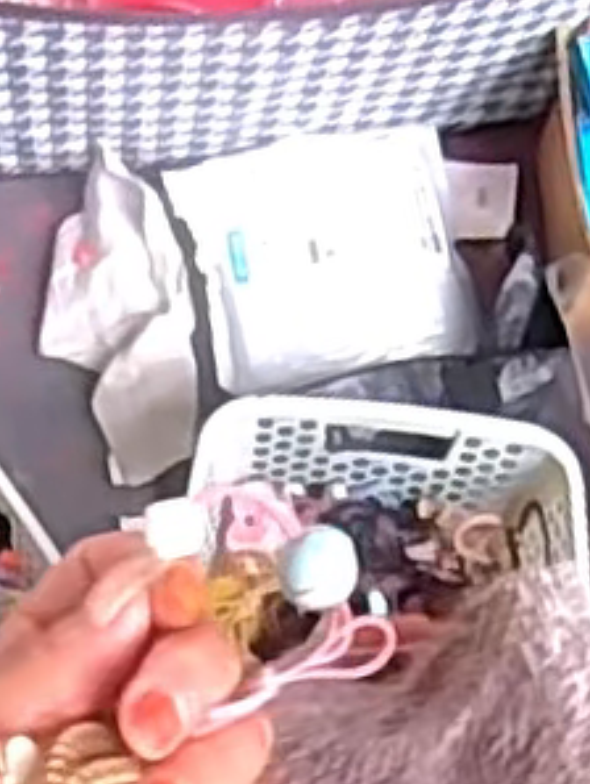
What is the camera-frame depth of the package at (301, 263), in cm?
92.7
